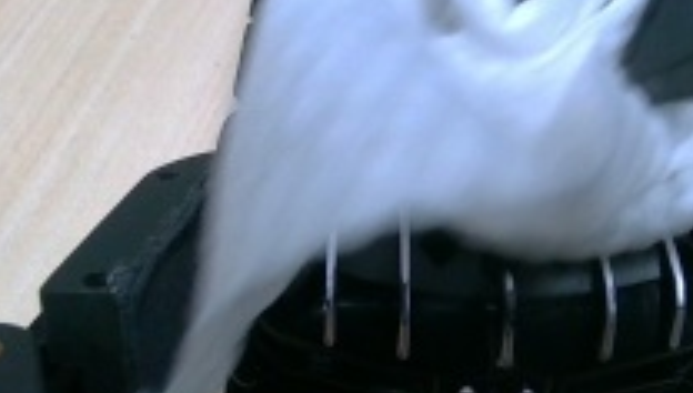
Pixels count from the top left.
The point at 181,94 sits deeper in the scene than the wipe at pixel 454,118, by 3.2in.
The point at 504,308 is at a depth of 2.8in.
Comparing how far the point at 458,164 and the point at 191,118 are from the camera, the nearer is the point at 458,164.
